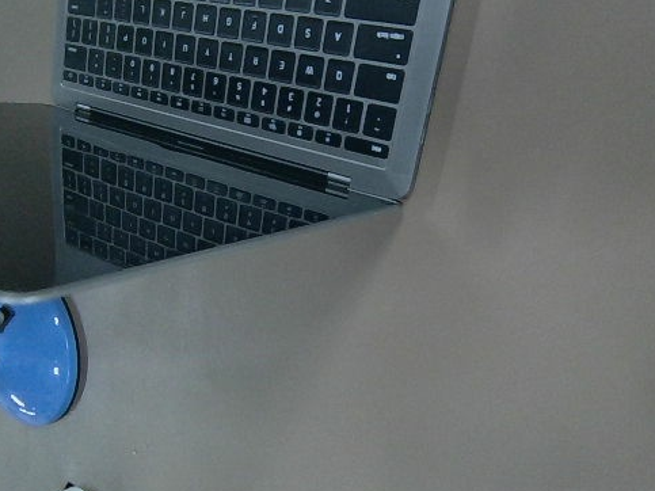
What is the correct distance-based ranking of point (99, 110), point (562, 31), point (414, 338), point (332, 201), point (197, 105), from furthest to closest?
point (99, 110) > point (197, 105) > point (414, 338) > point (332, 201) > point (562, 31)

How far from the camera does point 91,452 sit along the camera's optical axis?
0.506 metres

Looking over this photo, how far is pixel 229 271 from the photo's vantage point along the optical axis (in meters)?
0.399

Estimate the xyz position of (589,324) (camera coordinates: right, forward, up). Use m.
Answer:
(0.117, 0.281, -0.036)

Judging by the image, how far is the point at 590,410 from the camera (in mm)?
285

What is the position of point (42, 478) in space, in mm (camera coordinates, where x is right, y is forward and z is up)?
(-254, 553, -208)

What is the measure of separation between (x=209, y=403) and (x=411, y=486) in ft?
0.498

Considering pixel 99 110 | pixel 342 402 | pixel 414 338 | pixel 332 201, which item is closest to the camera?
pixel 332 201

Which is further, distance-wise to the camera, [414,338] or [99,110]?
[99,110]

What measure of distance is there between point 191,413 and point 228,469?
0.153ft

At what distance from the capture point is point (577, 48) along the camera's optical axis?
27.2cm

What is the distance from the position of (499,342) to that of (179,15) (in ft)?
0.885

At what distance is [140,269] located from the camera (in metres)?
0.183

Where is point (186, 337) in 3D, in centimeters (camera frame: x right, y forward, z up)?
(-9.7, 42.9, -6.3)

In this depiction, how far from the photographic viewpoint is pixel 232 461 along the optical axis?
41.8 centimetres

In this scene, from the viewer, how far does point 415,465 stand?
1.114 feet

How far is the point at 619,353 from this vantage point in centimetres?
27.6

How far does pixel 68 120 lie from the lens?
41.7 cm

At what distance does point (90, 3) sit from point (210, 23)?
11.6cm

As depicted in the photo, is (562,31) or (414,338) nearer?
(562,31)

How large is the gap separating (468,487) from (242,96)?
0.249 meters

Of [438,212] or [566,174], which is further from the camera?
[438,212]

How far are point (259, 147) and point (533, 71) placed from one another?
156 mm
